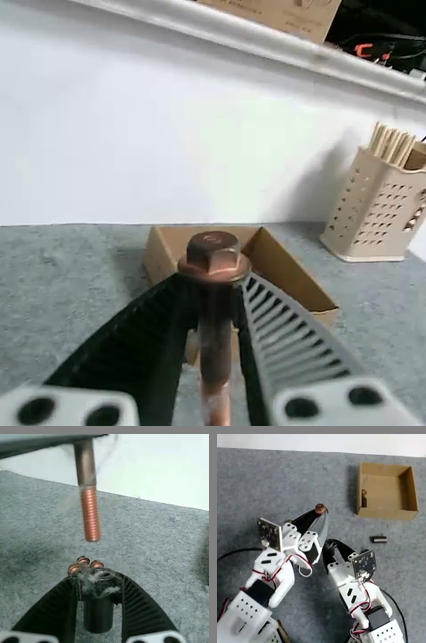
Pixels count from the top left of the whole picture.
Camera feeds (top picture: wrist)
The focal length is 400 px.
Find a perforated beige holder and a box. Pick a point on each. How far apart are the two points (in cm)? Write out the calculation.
Perforated beige holder: pixel (388, 209), depth ≈ 62.2 cm
Box: pixel (286, 265), depth ≈ 50.3 cm
Difference in the image plane ≈ 18.9 cm
Depth difference = 62.2 - 50.3 = 11.9 cm
Straight-line distance = √(difference in the image plane² + depth difference²) = √(18.9² + 11.9²) = 22.3 cm
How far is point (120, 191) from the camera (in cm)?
51.7
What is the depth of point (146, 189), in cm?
53.5
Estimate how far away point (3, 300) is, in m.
0.36
